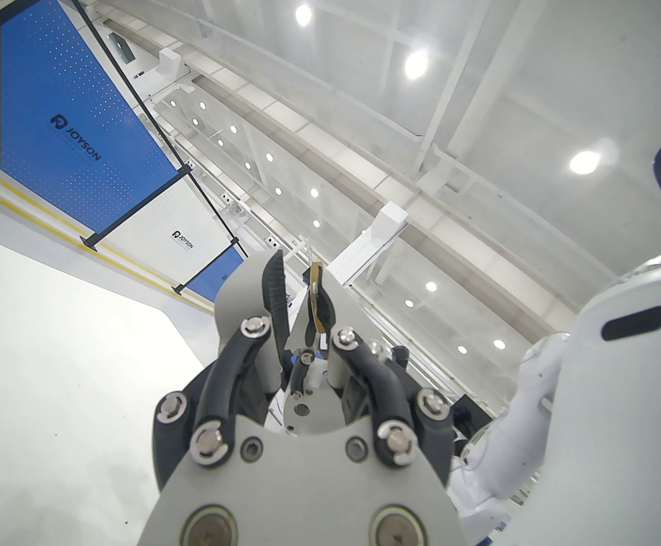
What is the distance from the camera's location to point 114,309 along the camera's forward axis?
20.02 inches

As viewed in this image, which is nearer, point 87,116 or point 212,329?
point 87,116

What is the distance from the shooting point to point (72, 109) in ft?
4.665

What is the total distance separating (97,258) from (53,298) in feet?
7.190

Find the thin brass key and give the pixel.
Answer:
[315,294]

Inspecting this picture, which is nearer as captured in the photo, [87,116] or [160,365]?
[160,365]

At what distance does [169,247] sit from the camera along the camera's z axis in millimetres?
2823

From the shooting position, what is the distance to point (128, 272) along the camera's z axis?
240.8cm

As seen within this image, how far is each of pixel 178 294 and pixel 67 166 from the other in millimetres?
2017

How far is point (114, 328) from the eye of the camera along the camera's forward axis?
0.458 meters

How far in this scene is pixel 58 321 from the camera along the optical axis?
13.57 inches

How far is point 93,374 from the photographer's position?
33.3 centimetres

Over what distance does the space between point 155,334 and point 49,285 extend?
0.244 metres

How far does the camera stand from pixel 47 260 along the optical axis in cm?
140.4

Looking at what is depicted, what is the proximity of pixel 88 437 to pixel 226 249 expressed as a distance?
3526 millimetres

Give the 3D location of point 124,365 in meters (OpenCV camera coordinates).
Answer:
(-0.323, 0.152, 0.409)

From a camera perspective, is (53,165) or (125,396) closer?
(125,396)

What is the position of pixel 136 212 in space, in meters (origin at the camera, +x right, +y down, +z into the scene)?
(-1.651, -0.593, 2.249)
